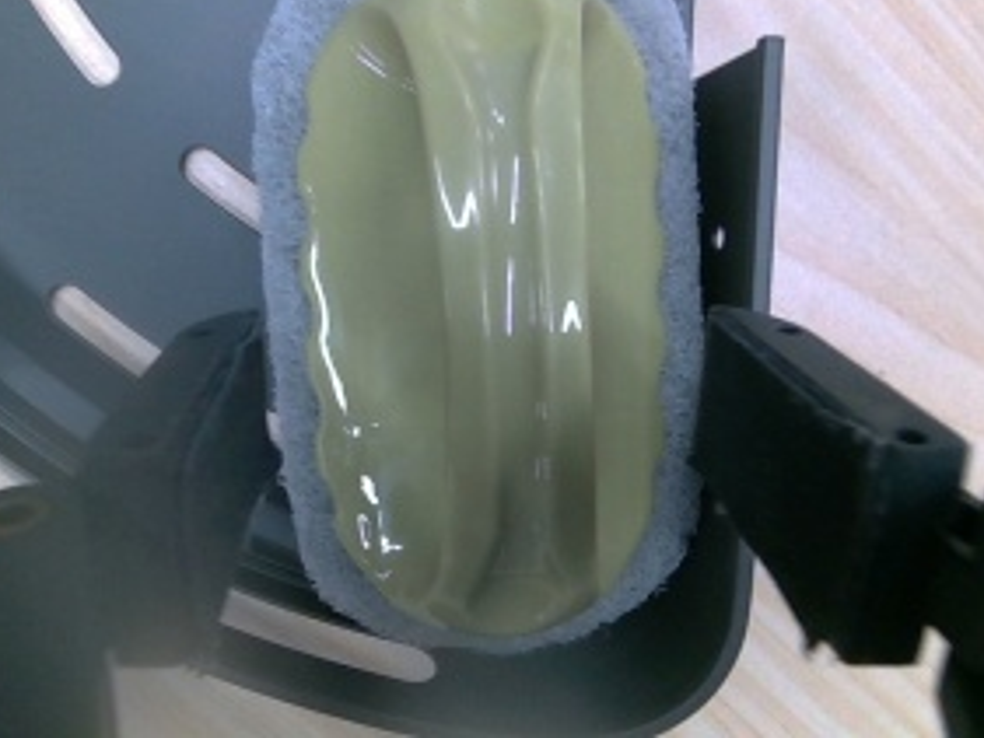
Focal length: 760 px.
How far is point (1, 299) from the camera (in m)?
0.16
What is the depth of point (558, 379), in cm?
9.5
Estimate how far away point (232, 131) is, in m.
0.16
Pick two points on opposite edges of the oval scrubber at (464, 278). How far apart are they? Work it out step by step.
Real size: about 6.6 cm
Edges: (264, 290), (698, 265)
Size in the image = sqrt((698 - 264)^2 + (290 - 265)^2) = 435 px
